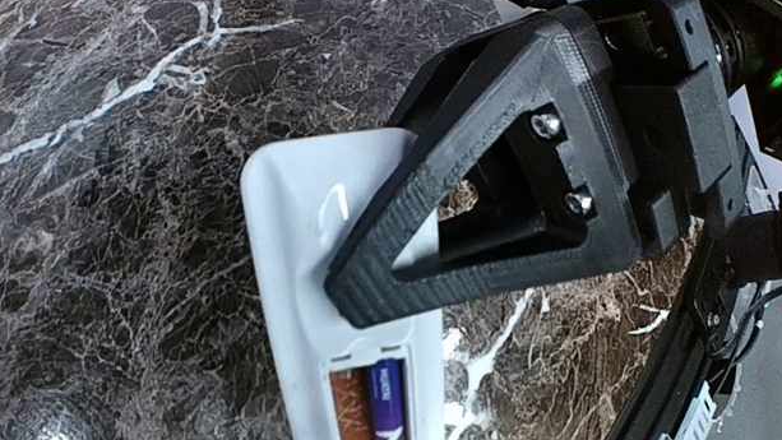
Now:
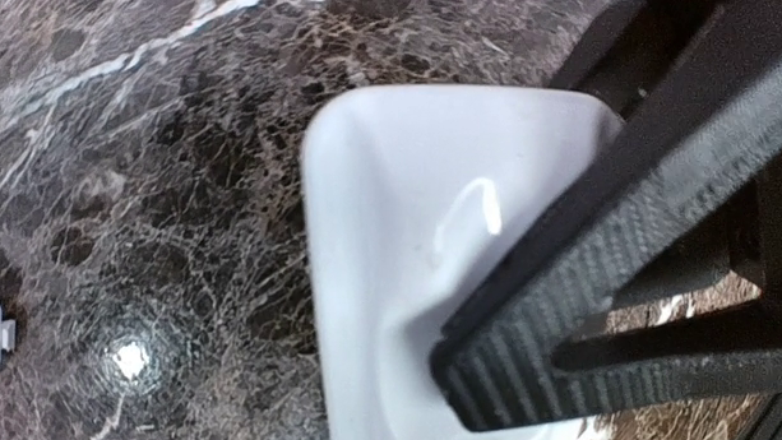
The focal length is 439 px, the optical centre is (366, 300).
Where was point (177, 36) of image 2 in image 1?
[91, 117]
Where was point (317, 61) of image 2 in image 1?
[200, 133]
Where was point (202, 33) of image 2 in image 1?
[110, 114]
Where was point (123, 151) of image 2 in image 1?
[50, 213]
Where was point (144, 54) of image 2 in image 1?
[65, 132]
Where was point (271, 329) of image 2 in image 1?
[178, 352]
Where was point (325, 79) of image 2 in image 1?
[208, 147]
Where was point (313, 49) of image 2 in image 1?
[197, 123]
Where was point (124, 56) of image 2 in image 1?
[48, 135]
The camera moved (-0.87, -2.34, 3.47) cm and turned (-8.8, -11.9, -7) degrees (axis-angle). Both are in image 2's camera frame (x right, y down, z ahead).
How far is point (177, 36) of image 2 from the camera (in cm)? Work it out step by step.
Match in image 1: (91, 117)
Lens distortion: too large to triangulate
Depth by eye: about 13.3 cm
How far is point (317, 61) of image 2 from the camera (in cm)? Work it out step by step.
Match in image 1: (200, 133)
Lens distortion: too large to triangulate
Depth by eye: about 14.1 cm
